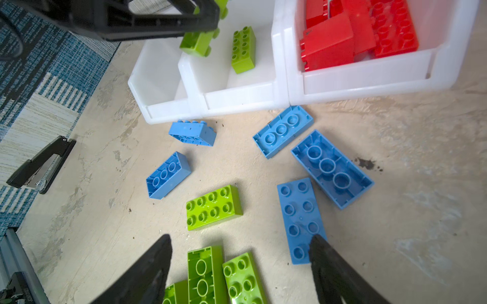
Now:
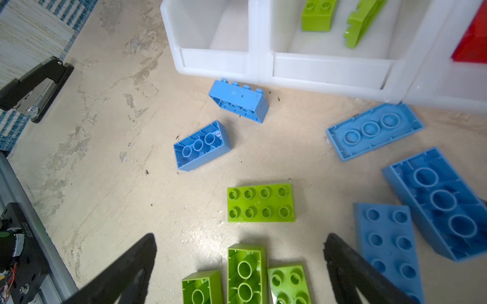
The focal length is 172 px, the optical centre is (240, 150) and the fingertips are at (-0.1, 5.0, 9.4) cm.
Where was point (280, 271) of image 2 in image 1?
[232, 262]
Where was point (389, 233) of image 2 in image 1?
[297, 201]
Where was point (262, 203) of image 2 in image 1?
[210, 206]
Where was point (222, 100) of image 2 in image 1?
[180, 135]
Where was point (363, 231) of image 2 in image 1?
[281, 206]
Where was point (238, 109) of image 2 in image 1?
[193, 139]
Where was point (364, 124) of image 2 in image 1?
[276, 127]
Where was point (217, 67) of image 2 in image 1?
[173, 113]
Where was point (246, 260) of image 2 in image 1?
[202, 258]
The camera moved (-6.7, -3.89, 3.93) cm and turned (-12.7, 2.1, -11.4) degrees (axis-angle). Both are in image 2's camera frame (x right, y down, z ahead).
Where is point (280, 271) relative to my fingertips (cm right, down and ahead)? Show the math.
Match in image 1: (232, 262)
Lens distortion: small
Corrected for the turn = (232, 262) rotated by (12.7, -2.1, 11.4) degrees = (211, 211)
Shift in x = 211 − 280 = -69 px
Pixels from centre = 211 − 240 = -29 px
Depth = (focal length × move right − pixels from centre × move ahead) ÷ shift = (172 × (-6.7) − (-29) × 3.93) ÷ (-69) = (-1152.4 − (-113.97)) ÷ (-69) = -1038.43 ÷ (-69) = 15.0 cm
Right of the camera ≈ 3.5 cm
Down from the camera ≈ 9.9 cm
Offset = (right, down, depth) − fingertips = (3.5, 9.9, 15.0) − (-0.1, 5.0, 9.4) = (3.6, 4.9, 5.6) cm
If I closed now, would that point be between the fingertips? no
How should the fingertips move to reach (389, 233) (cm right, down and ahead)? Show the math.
Match in image 1: (297, 201)
Lens distortion: small
Corrected for the turn = (297, 201) rotated by (12.7, -2.1, 11.4) degrees = (281, 170)
Shift in x = 281 − 389 = -108 px
Pixels from centre = 281 − 240 = 41 px
Depth = (focal length × move right − pixels from centre × move ahead) ÷ shift = (172 × (-6.7) − 41 × 3.93) ÷ (-108) = (-1152.4 − 161.13) ÷ (-108) = -1313.53 ÷ (-108) = 12.2 cm
Right of the camera ≈ 10.6 cm
Down from the camera ≈ 5.5 cm
Offset = (right, down, depth) − fingertips = (10.6, 5.5, 12.2) − (-0.1, 5.0, 9.4) = (10.7, 0.5, 2.8) cm
If I closed now, would that point be between the fingertips? no
